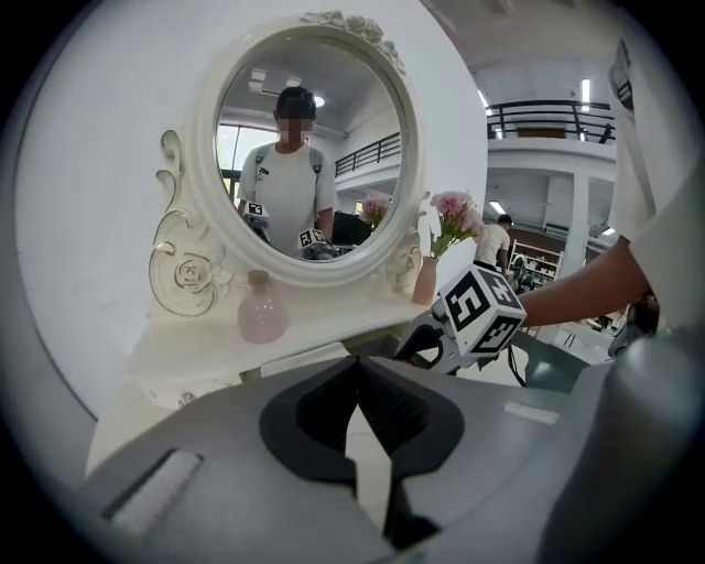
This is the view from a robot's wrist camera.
the spot at [357, 391]/the spot at [412, 166] closer to camera: the spot at [357, 391]
closer to camera (the spot at [292, 340] vs the spot at [367, 412]): the spot at [367, 412]
measured distance the spot at [412, 166] to the spot at [357, 391]: 511 mm
range the spot at [367, 412] to the spot at [210, 329]: 282 mm
the spot at [210, 329] distance from viewpoint: 223 mm
